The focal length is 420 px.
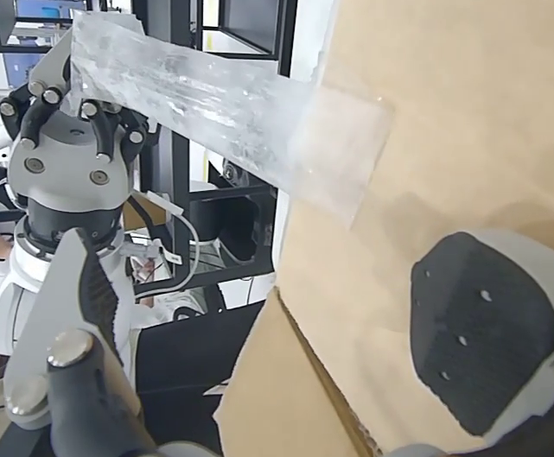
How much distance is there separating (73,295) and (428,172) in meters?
0.090

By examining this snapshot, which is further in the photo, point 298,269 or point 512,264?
point 298,269

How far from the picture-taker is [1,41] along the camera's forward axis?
1.226 m

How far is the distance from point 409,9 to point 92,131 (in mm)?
238

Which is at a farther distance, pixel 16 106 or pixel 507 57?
pixel 16 106

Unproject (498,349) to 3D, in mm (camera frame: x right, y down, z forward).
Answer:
(43, 24, 80)

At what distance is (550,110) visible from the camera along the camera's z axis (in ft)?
0.252

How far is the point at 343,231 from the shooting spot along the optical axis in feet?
0.495

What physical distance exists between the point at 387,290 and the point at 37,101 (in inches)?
9.39

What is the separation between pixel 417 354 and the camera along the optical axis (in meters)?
0.099

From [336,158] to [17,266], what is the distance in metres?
0.291

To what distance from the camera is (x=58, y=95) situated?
10.04 inches

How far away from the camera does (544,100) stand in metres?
0.077

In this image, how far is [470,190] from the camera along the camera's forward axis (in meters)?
0.099

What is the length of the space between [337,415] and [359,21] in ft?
0.472

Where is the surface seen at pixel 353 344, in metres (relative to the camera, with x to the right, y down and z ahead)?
(0.028, 0.044, 0.160)

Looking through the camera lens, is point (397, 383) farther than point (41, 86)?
No

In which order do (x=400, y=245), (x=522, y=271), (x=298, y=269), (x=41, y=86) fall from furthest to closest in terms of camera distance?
1. (x=41, y=86)
2. (x=298, y=269)
3. (x=400, y=245)
4. (x=522, y=271)

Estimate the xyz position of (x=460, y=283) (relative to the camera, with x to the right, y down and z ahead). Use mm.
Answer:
(39, 12, 87)

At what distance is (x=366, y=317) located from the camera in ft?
0.492

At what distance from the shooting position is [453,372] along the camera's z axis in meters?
0.090

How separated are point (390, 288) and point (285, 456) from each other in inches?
4.19

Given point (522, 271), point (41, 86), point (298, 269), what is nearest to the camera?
point (522, 271)
